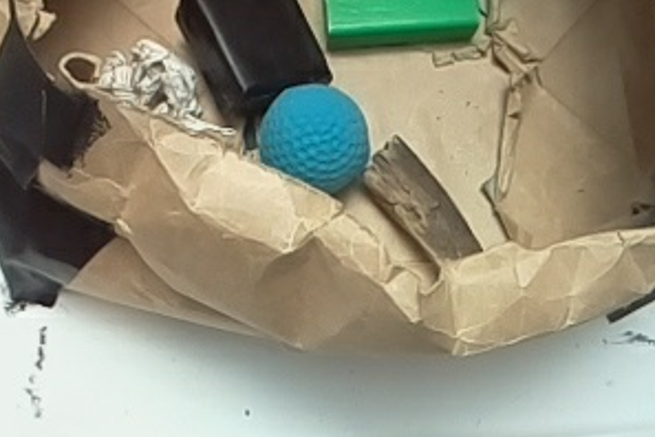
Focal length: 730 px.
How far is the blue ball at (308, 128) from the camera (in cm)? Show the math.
Actual size ≈ 4.2 cm
Edge pixels: (267, 108), (369, 160)
Size in pixels = √((369 - 267)² + (160 - 108)²) = 114 px
Depth = focal length × actual size / size in pixels = 730 × 4.2 / 114 = 26.9 cm
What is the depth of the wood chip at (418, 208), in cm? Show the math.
Actual size ≈ 2.4 cm
Edge pixels: (397, 226), (443, 188)
Size in pixels = √((443 - 397)² + (226 - 188)²) = 60 px
Depth = focal length × actual size / size in pixels = 730 × 2.4 / 60 = 29.2 cm
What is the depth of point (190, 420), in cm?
29.2
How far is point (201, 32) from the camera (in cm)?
27.2
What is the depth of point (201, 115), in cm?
28.5
